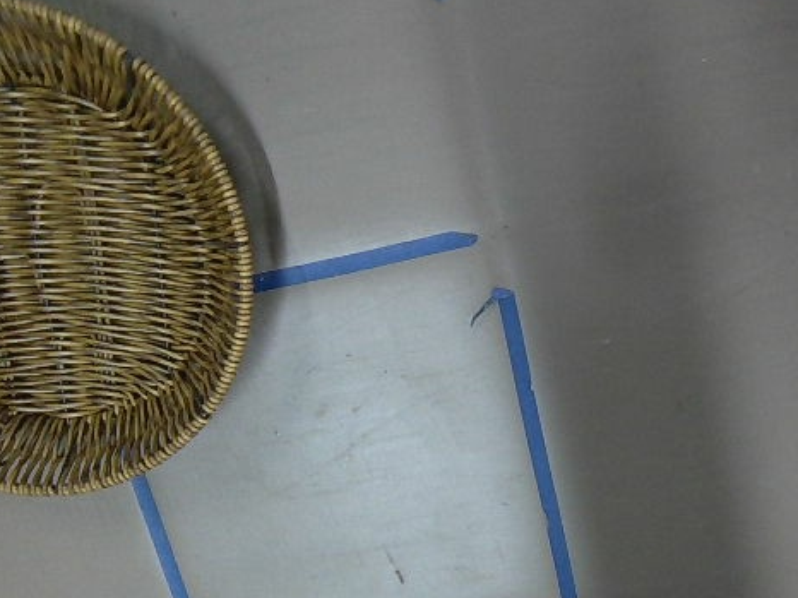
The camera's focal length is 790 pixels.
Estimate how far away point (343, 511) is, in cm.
47.1
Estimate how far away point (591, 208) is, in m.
0.43
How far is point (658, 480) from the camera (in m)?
0.47
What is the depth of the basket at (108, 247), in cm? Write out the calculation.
Actual size ≈ 22.3 cm
Edge pixels: (107, 38), (107, 485)
Size in the image = 485 - 38 = 447 px
Depth = focal length × actual size / size in the image = 790 × 22.3 / 447 = 39.4 cm
